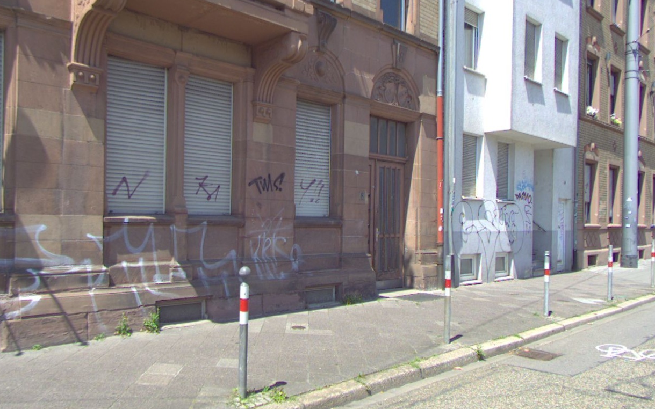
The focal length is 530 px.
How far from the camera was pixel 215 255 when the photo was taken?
7338 mm

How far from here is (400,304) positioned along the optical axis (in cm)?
894

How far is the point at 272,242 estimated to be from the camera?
809 cm

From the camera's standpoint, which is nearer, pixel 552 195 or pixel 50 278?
pixel 50 278

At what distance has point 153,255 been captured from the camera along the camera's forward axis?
6635 mm

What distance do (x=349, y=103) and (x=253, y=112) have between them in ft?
7.25

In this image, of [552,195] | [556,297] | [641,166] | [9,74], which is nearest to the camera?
[9,74]

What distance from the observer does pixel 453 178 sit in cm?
1169

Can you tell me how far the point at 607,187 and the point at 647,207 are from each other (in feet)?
15.0

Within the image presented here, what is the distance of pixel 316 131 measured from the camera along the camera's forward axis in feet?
30.1

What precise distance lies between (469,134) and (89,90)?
29.6 ft

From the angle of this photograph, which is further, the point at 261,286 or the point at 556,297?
the point at 556,297

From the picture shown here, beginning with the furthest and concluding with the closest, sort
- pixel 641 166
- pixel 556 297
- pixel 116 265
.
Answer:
pixel 641 166, pixel 556 297, pixel 116 265

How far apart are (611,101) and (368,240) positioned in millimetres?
13101

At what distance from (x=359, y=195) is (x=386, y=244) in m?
1.63

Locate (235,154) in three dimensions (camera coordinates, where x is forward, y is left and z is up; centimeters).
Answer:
(778, 137, 70)

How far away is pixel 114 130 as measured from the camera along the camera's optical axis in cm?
646

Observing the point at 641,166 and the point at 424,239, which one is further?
the point at 641,166

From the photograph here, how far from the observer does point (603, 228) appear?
1882 cm

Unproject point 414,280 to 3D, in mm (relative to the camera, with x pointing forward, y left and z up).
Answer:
(11005, -1720, -1479)

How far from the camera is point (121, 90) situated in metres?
6.58

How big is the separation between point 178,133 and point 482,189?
8.22 m

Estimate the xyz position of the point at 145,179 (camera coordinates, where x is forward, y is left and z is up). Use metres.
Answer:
(6.81, 2.41, 0.32)
